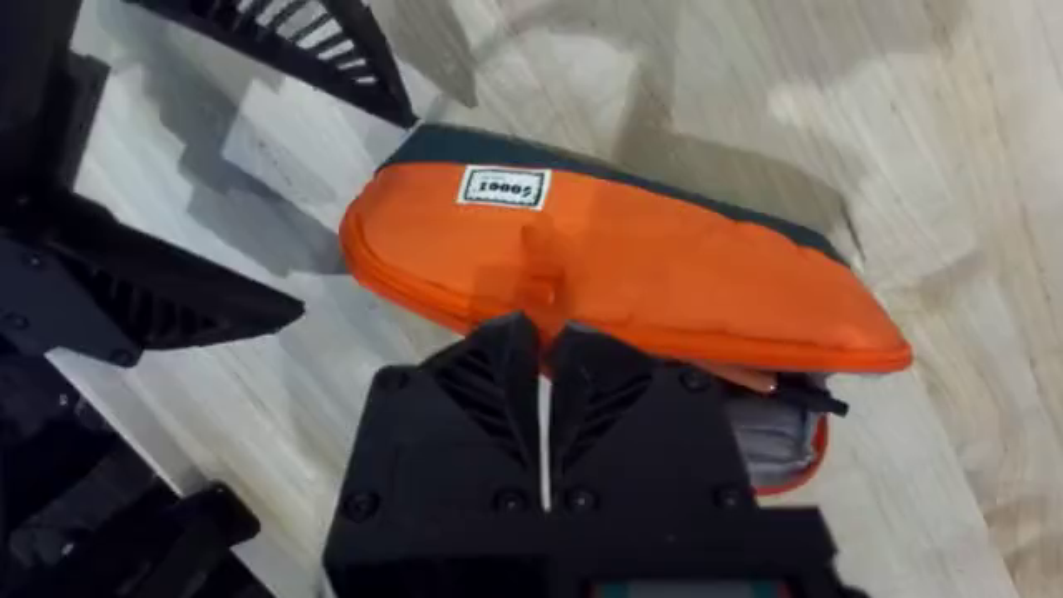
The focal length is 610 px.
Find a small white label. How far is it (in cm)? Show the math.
Position in the image: (495, 185)
Edges: (462, 183), (546, 190)
Apparent span = √((546 - 462)² + (190 - 183)²) = 84 px
Physical span ≈ 3.6 cm
Depth = focal length × physical span / apparent span = 610 × 3.6 / 84 = 26.1 cm
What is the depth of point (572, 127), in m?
0.280
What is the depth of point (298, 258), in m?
0.328
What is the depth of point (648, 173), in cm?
28.4
